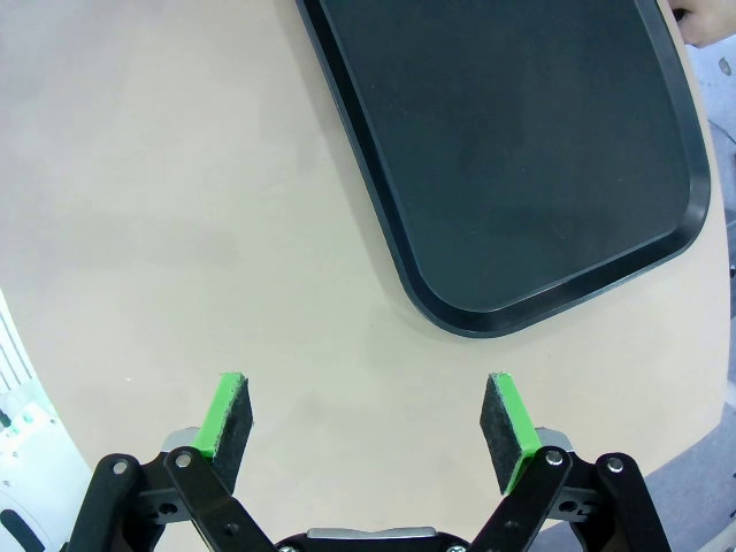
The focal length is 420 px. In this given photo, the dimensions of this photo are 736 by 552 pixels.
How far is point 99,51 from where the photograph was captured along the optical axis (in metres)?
0.21

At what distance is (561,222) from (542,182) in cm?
3.0

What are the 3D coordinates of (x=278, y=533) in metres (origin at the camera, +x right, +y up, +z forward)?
(-0.077, -0.208, 0.303)

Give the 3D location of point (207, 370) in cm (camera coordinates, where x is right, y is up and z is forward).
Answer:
(-11.1, -5.8, 26.6)

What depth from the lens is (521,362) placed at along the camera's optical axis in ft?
0.92

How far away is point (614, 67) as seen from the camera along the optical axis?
23.1 cm

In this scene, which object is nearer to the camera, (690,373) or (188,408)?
(188,408)

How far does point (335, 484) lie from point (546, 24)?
36.6 cm

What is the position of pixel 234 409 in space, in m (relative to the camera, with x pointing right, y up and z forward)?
(-0.042, -0.038, 0.119)

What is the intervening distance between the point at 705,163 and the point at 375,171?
267 mm

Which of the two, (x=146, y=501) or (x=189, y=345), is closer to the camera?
(x=146, y=501)

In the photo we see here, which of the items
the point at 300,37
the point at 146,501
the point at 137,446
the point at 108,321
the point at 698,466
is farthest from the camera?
the point at 698,466

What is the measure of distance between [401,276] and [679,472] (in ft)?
6.55

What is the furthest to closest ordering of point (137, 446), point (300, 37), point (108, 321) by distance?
point (137, 446), point (108, 321), point (300, 37)

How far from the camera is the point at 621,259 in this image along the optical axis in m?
0.26

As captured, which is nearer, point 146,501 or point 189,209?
point 146,501

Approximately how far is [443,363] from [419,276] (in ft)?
0.21

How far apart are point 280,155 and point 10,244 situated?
0.755 feet

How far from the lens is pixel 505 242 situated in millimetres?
256

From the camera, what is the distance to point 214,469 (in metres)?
0.09

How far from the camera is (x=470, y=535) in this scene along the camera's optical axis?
1.038 ft

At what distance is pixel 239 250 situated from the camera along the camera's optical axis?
0.819ft

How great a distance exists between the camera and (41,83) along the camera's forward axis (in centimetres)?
21.0
